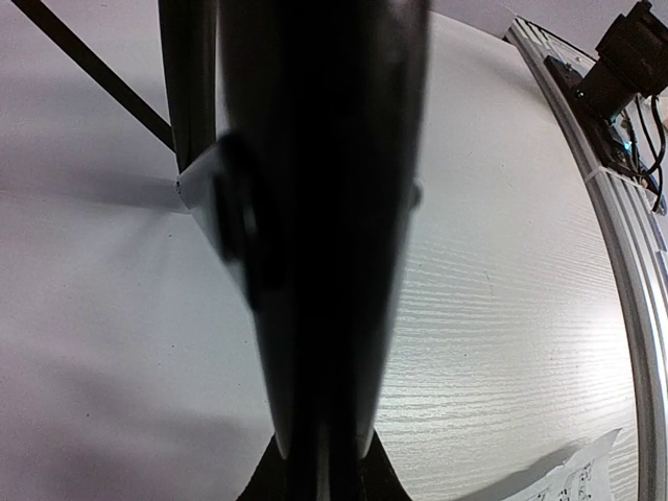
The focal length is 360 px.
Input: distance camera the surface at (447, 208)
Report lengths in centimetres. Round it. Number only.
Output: 22
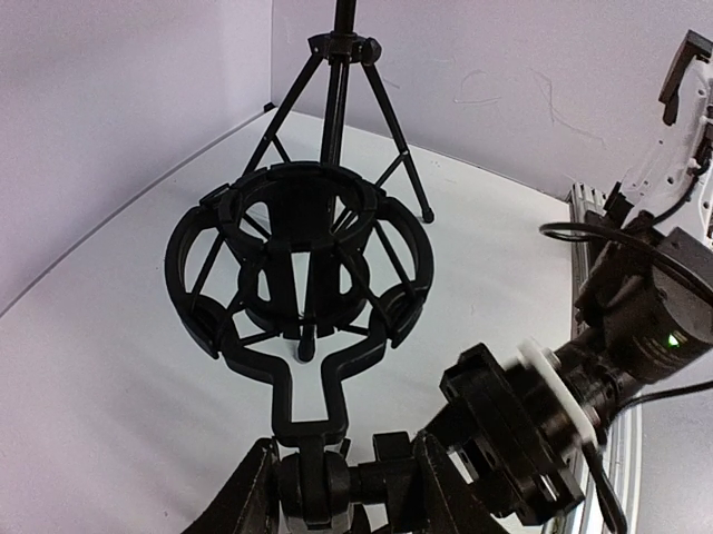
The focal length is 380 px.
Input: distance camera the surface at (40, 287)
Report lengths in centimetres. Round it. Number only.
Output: 42
